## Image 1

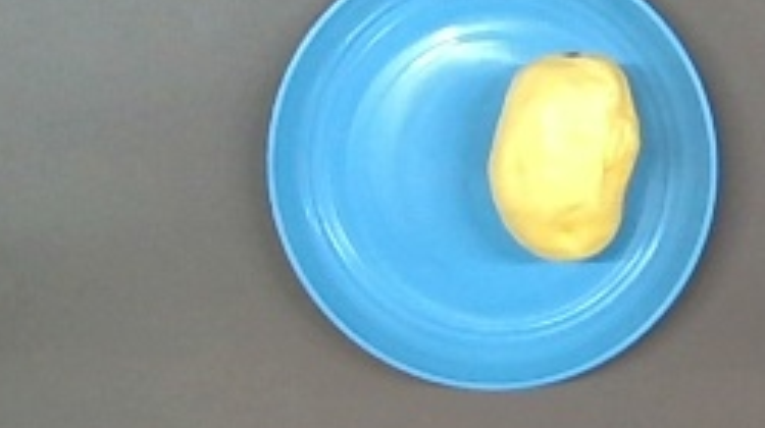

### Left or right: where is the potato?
right

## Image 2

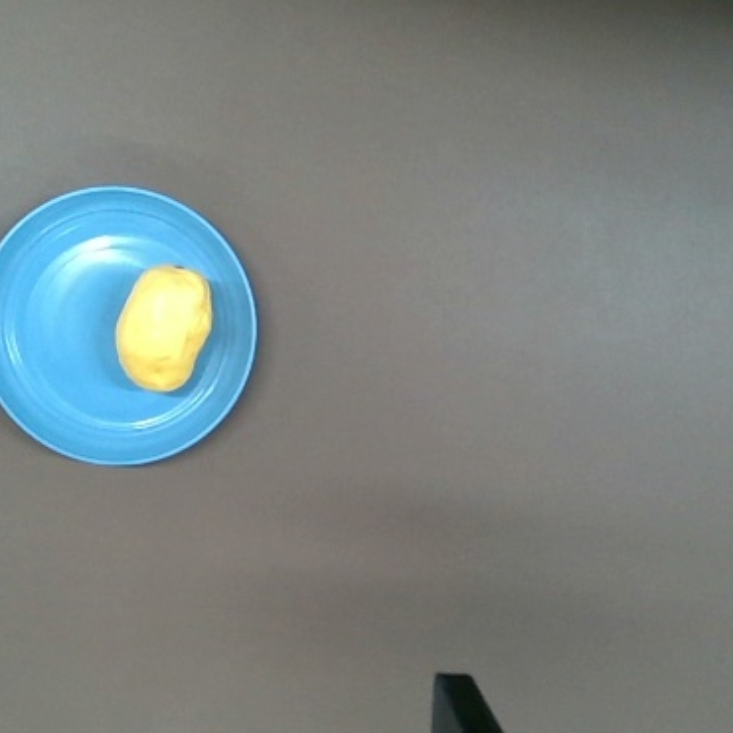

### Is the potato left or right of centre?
left

